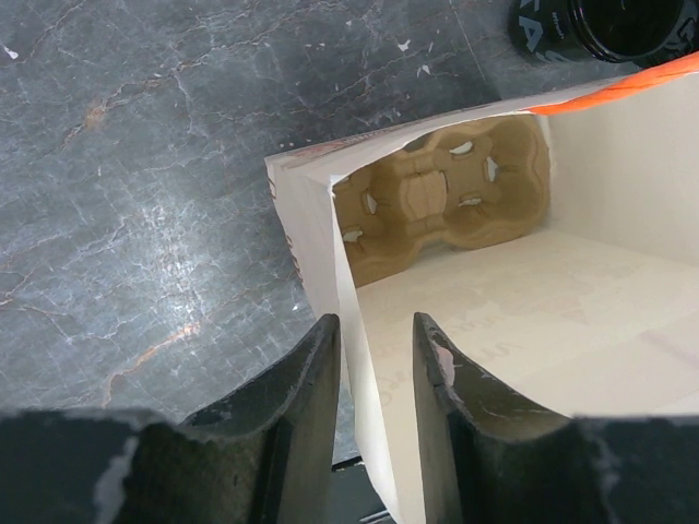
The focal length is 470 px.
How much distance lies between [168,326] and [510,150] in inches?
11.89

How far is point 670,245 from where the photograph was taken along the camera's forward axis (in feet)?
0.841

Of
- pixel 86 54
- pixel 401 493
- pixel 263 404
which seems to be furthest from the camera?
pixel 86 54

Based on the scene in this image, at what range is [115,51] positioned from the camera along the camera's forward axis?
12.97 inches

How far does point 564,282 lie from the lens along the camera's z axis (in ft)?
0.884

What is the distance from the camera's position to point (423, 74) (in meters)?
0.378

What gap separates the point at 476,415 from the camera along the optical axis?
0.236ft

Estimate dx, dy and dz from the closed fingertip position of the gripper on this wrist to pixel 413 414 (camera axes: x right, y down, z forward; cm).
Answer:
(1.8, 4.4, 4.4)

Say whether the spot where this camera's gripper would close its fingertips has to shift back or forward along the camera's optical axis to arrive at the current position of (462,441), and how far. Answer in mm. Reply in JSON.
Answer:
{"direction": "back", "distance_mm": 90}

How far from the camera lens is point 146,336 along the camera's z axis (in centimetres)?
37.8

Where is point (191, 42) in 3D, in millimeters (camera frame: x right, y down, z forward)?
(-110, -155, 338)

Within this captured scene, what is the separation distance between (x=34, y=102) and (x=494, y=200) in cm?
33.5

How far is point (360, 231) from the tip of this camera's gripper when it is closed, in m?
0.235

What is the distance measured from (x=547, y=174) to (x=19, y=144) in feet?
1.232

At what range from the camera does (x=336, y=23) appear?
35.6 cm

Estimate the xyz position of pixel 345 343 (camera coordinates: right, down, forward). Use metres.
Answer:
(-0.001, 0.025, 0.148)

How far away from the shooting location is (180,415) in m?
0.398

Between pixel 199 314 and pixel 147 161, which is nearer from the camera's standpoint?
pixel 147 161

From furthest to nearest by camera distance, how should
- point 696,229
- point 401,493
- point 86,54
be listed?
point 86,54 → point 696,229 → point 401,493

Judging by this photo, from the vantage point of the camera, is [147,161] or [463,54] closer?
[147,161]

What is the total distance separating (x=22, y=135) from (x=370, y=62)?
0.249 metres

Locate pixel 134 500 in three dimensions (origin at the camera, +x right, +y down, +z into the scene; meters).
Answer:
(-0.014, 0.016, 0.032)

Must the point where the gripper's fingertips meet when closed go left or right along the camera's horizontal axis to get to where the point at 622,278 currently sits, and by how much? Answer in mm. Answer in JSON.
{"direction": "right", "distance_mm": 145}

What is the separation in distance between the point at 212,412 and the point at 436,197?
0.306 metres

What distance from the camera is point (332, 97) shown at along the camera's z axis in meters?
0.367

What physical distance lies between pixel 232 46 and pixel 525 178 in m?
0.240

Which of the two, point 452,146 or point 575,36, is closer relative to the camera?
point 575,36
